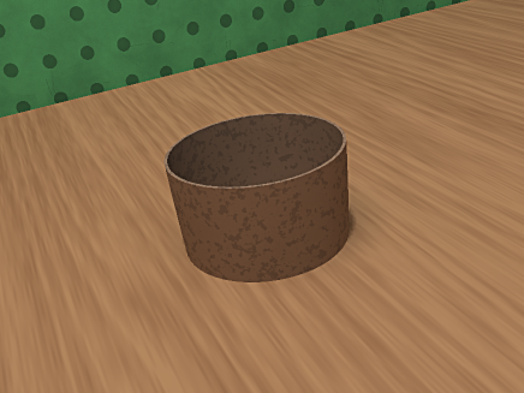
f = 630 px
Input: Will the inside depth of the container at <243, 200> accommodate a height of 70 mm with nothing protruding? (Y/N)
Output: N
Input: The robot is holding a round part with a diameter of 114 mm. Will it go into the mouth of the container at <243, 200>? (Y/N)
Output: N
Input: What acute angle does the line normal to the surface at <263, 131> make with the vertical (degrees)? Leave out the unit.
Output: 89
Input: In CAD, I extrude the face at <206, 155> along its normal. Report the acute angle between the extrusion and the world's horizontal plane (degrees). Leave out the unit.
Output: 1
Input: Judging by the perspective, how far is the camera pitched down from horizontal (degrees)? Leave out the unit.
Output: 27
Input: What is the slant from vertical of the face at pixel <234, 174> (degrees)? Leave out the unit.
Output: 2
